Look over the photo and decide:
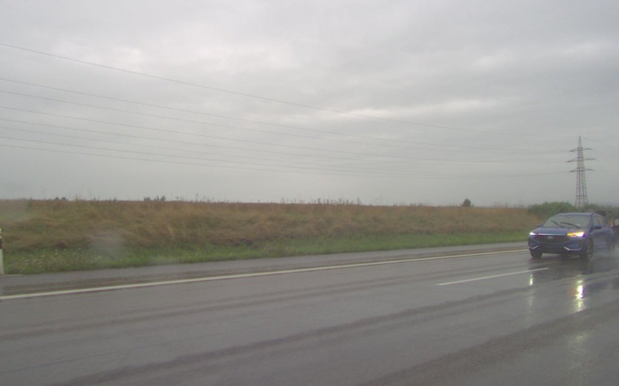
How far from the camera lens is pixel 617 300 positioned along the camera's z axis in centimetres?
933

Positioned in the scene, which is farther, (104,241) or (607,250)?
(607,250)

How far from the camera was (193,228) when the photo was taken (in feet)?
66.0

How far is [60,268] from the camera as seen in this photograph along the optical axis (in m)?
12.6

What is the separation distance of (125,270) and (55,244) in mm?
4524

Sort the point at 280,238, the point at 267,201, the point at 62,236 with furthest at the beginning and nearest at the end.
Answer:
the point at 267,201, the point at 280,238, the point at 62,236

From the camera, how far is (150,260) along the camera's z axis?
47.7 feet

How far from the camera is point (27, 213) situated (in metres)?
17.6

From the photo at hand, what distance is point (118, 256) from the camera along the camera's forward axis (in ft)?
53.5

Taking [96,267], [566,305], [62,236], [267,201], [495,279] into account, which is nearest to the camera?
[566,305]

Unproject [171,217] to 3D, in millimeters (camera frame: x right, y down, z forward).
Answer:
(-5735, 967, 20476)

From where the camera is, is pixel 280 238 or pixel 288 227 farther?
pixel 288 227

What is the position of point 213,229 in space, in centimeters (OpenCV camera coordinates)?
(-404, 145, 2085)

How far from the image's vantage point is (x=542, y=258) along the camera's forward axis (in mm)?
17893

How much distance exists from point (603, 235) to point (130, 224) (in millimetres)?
16952

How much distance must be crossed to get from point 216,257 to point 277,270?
3.73 metres

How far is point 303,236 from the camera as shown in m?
23.2

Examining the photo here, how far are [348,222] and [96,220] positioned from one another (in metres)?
13.4

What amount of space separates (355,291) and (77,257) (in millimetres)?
8349

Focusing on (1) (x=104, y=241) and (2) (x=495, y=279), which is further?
(1) (x=104, y=241)

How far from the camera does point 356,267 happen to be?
13767 millimetres

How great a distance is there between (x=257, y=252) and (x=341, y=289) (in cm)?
806

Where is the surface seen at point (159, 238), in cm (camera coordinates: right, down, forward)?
(-563, 164, 1839)
